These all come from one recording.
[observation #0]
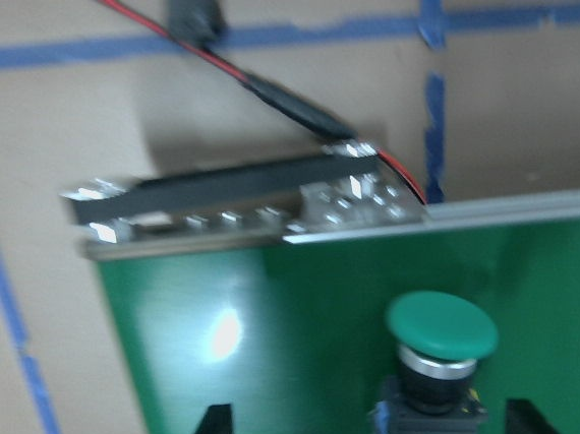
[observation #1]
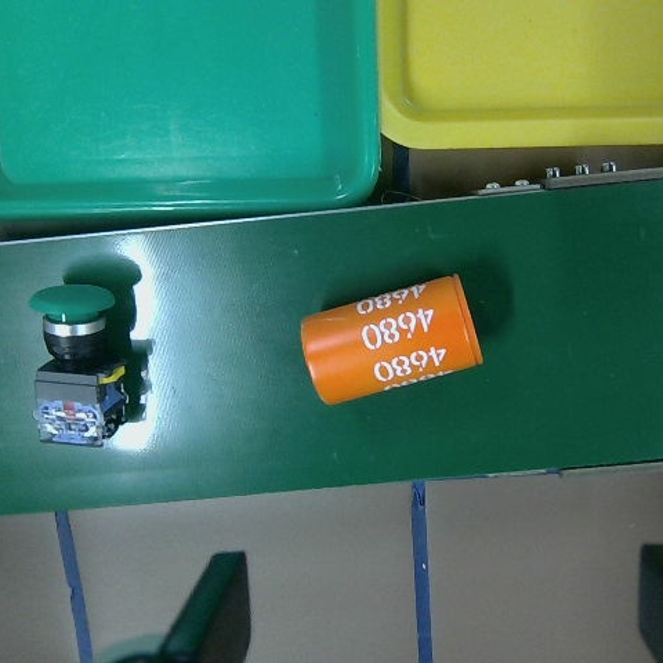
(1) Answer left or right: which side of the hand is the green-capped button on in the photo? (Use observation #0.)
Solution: Right
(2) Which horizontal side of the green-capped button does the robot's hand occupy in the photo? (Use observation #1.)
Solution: Right
